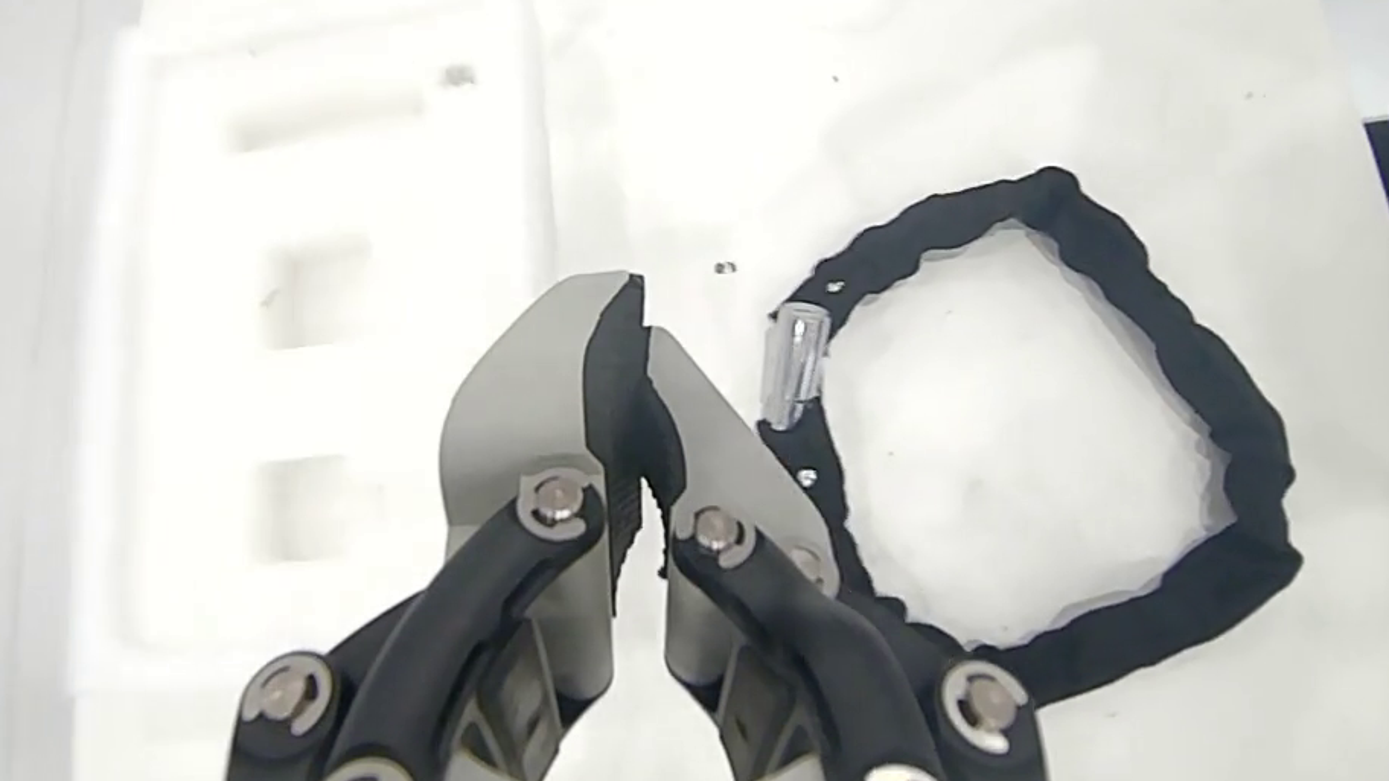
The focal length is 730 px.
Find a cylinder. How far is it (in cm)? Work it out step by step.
Location: (798, 366)
Endpoints: (790, 428), (801, 302)
Size in pixels = sqrt((801 - 790)**2 + (428 - 302)**2) = 126 px
Real size ~ 4.8 cm
Depth = focal length * real size / size in pixels = 730 * 4.8 / 126 = 27.8 cm
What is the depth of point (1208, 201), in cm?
30.6
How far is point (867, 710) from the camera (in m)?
0.07
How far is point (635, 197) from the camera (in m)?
0.34
